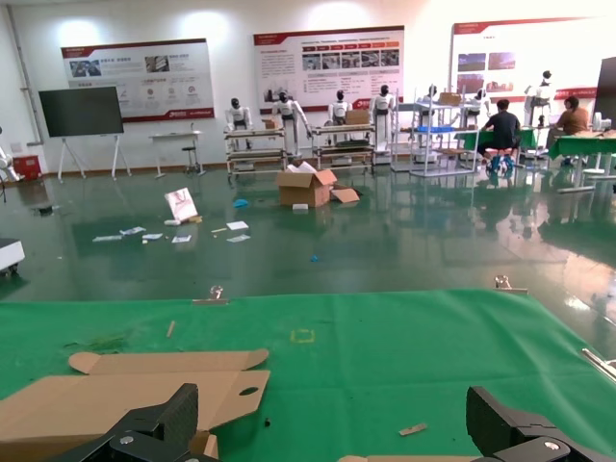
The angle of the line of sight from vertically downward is 75°.
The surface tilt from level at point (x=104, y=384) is 12°.
